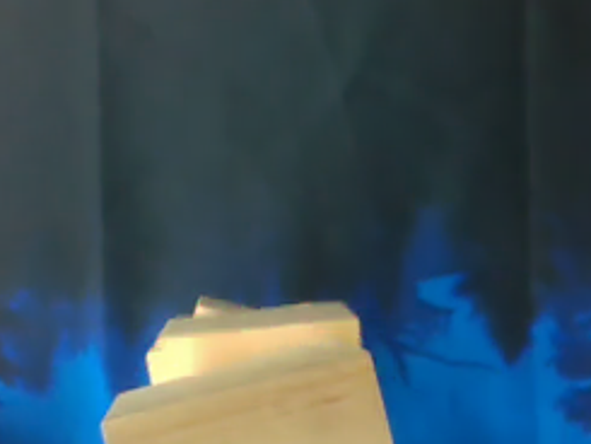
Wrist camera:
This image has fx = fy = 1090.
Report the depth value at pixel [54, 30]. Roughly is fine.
54cm
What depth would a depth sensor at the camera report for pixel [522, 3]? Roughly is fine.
55cm
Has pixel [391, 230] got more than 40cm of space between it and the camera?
Yes
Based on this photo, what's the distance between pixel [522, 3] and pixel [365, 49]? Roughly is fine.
8cm
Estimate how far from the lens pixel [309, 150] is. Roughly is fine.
55cm
